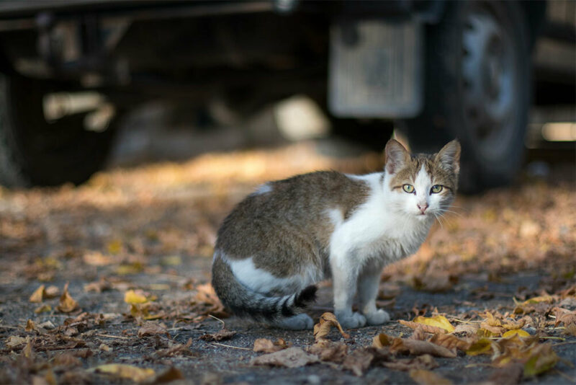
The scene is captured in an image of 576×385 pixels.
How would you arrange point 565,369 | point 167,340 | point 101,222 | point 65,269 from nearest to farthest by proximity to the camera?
point 565,369, point 167,340, point 65,269, point 101,222

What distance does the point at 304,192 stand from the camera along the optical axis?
2764 millimetres

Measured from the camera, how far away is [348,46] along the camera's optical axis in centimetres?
421

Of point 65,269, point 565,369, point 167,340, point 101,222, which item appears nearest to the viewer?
point 565,369

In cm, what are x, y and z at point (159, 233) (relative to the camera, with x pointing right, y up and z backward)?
(-92, -30, -464)

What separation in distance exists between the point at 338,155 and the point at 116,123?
308cm

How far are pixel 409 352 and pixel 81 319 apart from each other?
1.36 metres

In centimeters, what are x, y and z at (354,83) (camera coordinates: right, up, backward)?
(43, 71, -423)

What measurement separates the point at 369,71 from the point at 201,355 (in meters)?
2.54

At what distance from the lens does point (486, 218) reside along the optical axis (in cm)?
454

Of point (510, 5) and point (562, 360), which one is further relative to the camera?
point (510, 5)

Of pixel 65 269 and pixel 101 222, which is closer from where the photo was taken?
pixel 65 269

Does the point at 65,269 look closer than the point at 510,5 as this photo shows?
Yes

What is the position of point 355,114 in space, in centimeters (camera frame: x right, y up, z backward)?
(44, 51, -427)

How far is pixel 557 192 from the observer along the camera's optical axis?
538 cm

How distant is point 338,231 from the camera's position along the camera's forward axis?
2631 mm

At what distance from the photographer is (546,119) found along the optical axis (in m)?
12.3

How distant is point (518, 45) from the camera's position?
211 inches

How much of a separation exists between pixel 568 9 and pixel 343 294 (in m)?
5.20

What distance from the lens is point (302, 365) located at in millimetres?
2041

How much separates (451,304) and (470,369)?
93cm

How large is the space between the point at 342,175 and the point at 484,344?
3.34 feet

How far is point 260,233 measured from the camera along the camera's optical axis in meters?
2.67
